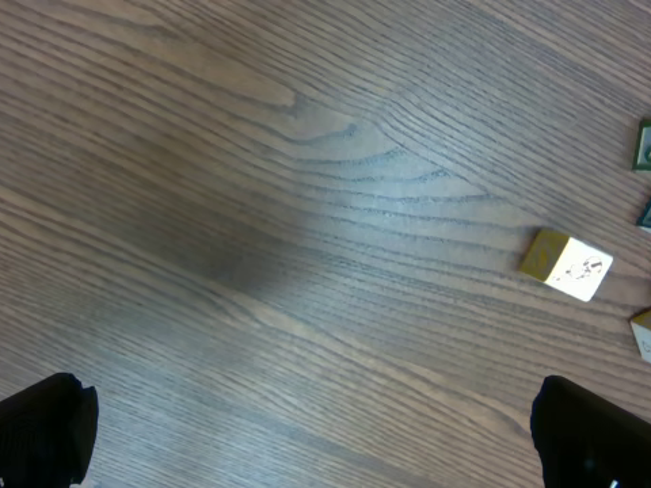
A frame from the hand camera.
Question: What distance separates pixel <4, 82> from the camera?
Answer: 23.4 cm

Question: How far is pixel <296, 80> to pixel <200, 349>?
Answer: 17.4 cm

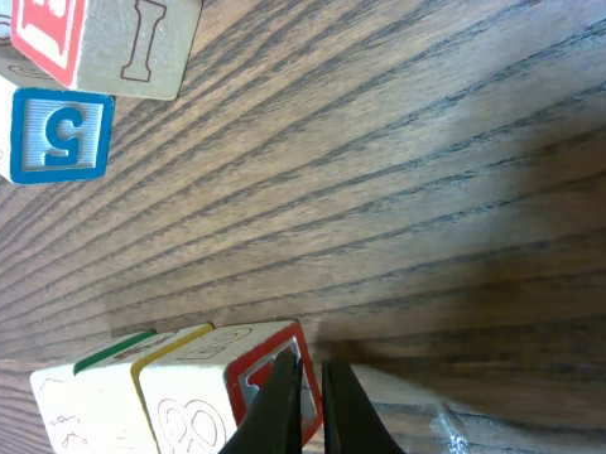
Question: What distance separates pixel <298, 367> from the camera?
Answer: 8.9 cm

Question: How far is pixel <272, 29> to pixel <505, 228>?
Answer: 7.1 cm

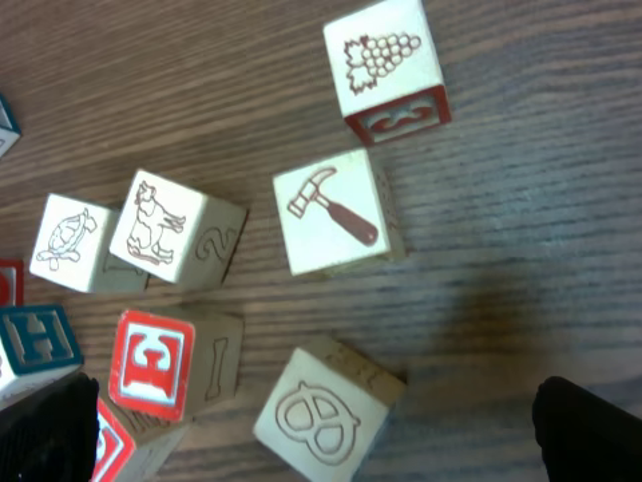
Question: What distance separates pixel <234, 238> from the camera?
Answer: 16.3 cm

Question: How far is pixel <234, 238> to pixel <483, 366>?
Answer: 9.6 cm

